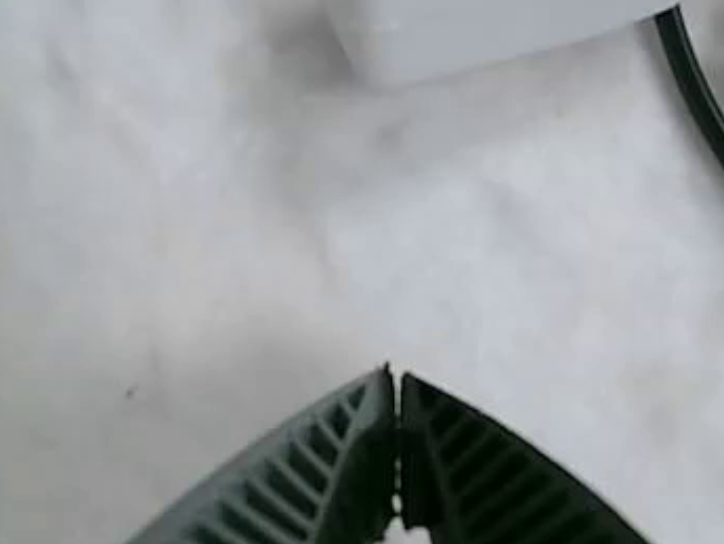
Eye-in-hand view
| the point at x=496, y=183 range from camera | 13.0 cm |
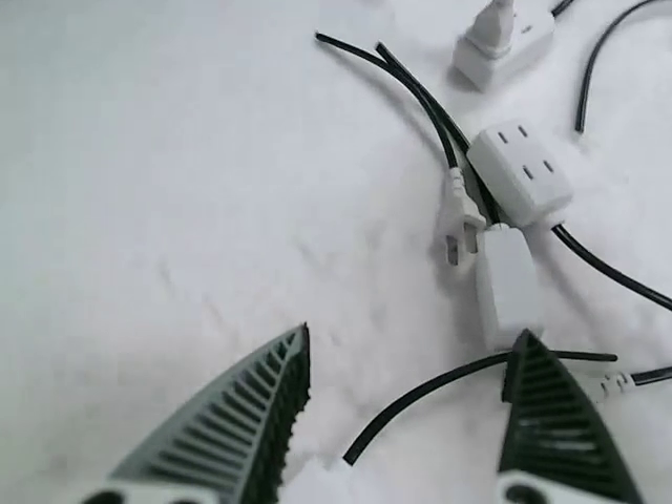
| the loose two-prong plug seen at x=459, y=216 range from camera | 21.0 cm |
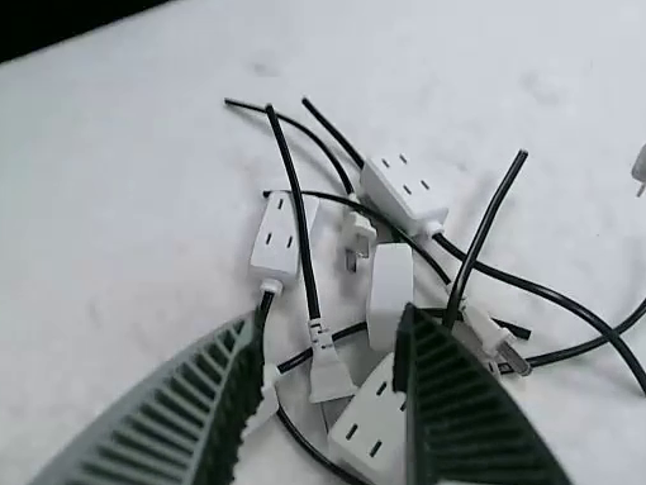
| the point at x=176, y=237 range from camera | 30.0 cm |
